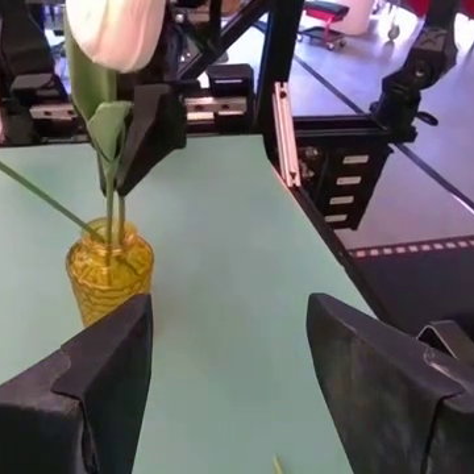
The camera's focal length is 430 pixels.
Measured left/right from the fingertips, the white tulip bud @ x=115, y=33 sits 4 cm left.
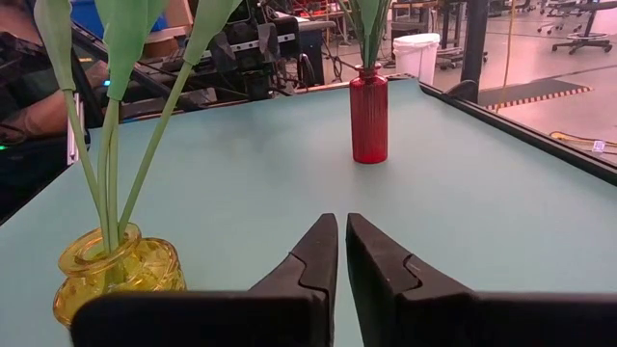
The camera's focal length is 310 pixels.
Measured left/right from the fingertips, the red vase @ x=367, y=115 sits 6 cm right.
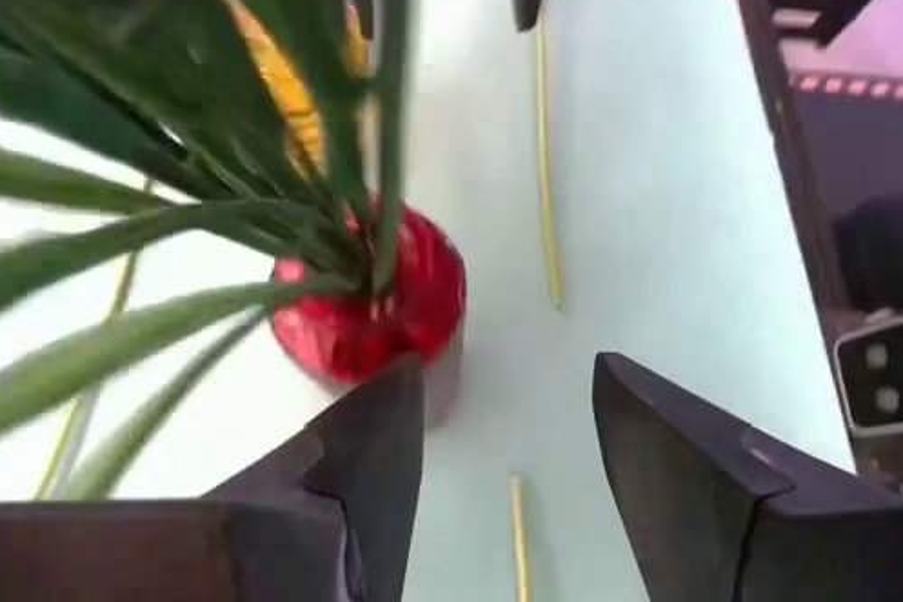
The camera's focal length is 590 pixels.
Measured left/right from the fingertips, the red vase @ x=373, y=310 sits 3 cm left.
